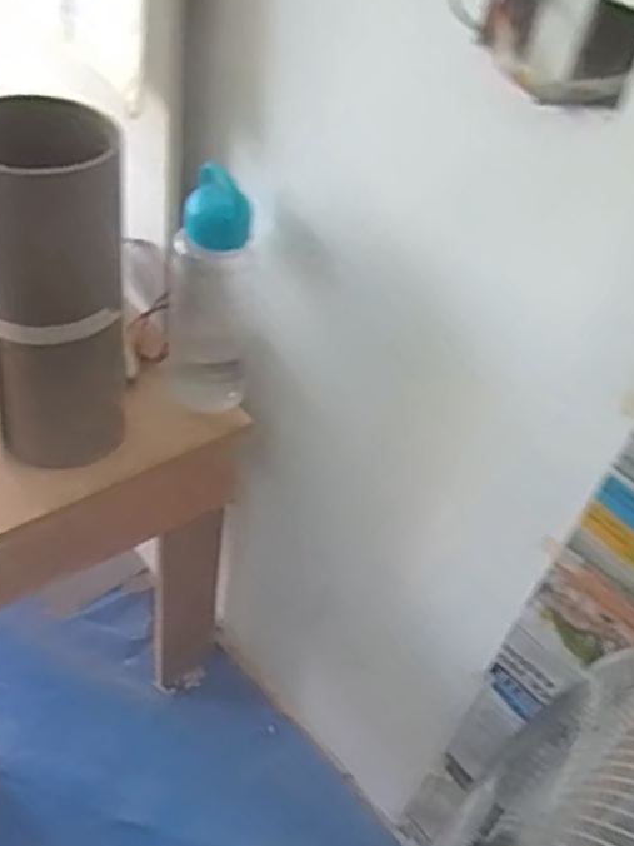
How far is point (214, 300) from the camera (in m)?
1.124
